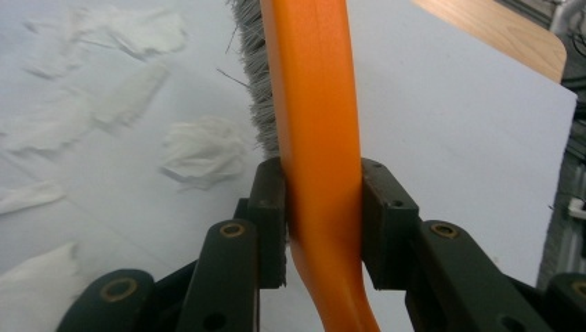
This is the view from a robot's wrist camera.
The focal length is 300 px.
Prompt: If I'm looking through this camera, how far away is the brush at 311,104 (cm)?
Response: 8.2

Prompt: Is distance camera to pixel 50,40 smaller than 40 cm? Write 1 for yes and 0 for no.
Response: 1

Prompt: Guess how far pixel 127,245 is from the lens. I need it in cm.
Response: 17.2

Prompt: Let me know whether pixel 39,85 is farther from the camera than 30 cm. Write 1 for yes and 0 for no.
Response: 0

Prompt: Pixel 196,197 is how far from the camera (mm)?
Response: 187

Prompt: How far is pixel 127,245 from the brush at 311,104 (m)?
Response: 0.148

